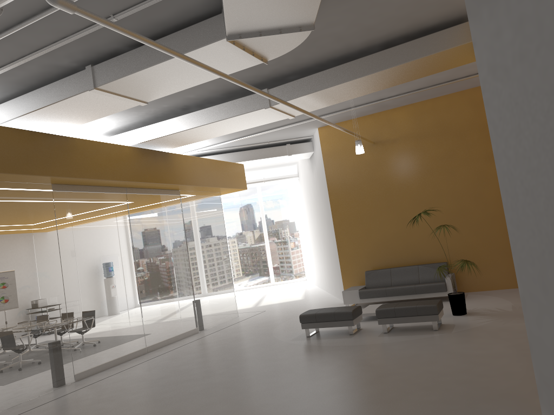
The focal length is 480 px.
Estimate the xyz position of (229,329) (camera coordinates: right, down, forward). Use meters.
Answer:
(-1.05, 2.71, 10.67)

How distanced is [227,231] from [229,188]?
7960 mm

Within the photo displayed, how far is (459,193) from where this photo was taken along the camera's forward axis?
35.5ft

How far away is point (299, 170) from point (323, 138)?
4.85 meters

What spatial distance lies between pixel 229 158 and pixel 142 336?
18.8ft

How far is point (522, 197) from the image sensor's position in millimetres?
3811

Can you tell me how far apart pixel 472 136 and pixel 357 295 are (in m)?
4.39

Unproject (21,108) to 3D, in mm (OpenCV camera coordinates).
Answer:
(-3686, -1427, 6932)

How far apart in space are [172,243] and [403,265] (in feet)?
17.7

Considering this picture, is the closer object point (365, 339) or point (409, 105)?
point (365, 339)

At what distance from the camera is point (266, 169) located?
18.0 meters

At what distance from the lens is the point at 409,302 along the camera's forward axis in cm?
800

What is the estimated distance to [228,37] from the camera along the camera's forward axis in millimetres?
5385

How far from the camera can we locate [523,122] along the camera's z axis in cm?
365

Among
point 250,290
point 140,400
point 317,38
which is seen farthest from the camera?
point 250,290

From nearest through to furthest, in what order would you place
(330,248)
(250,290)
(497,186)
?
(497,186) < (330,248) < (250,290)

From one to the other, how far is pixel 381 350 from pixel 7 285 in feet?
18.2

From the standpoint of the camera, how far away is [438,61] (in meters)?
7.25

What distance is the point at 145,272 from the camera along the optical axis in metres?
9.67

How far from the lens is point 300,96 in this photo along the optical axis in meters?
7.79

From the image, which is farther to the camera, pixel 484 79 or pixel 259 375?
pixel 259 375

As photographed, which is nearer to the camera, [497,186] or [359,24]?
[359,24]

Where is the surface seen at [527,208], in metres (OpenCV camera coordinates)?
(1.97, 0.01, 3.77)
